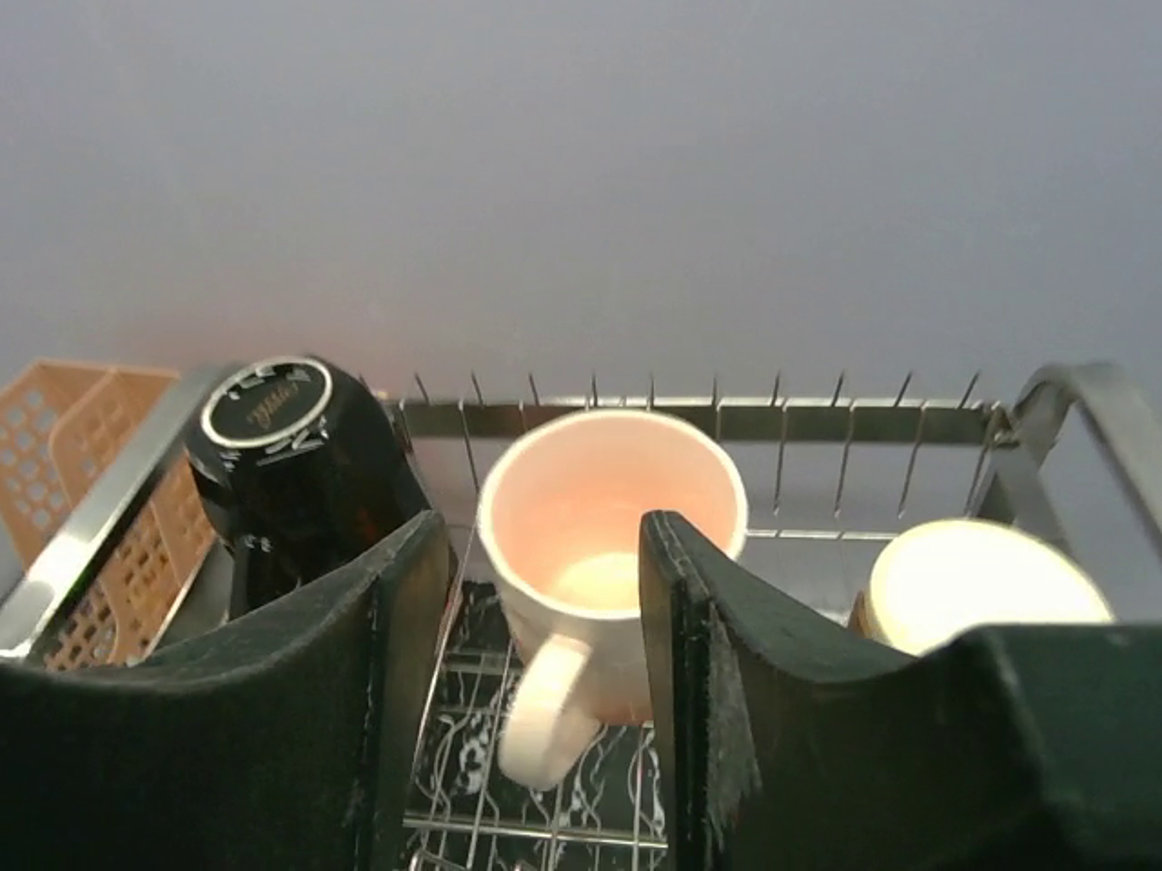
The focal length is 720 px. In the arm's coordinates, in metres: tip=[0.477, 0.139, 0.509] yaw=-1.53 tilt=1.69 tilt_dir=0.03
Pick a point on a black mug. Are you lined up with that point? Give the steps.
Black mug: pixel (304, 476)
Spot straight below the gripper: (577, 678)
Offset right in the picture ~ -0.091 m
Offset up in the picture ~ 0.073 m
Picture right, in the arm's axes = (cos(yaw), sin(yaw)) = (cos(-1.53), sin(-1.53)) = (0.041, -0.999)
Picture up, in the arm's axes = (-sin(yaw), cos(yaw)) = (0.999, 0.041)
Move = offset right * picture right + offset up * picture up = -0.091 * (0.041, -0.999) + 0.073 * (0.999, 0.041) = (0.069, 0.094) m
New position = tip + move = (0.477, 0.139) + (0.069, 0.094) = (0.546, 0.233) m
Length of the move = sqrt(0.069**2 + 0.094**2) = 0.117 m
Lined up (within 0.02 m)? 0.117 >= 0.02, so no
